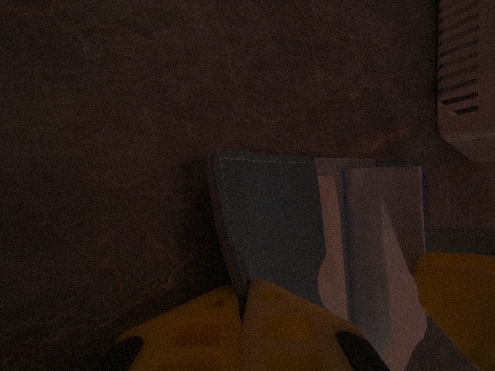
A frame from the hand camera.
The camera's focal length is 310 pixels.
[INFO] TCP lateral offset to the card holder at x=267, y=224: 0.006 m to the right
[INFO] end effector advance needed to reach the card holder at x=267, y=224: 0.018 m
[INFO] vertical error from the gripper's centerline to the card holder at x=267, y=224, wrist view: 0.015 m up
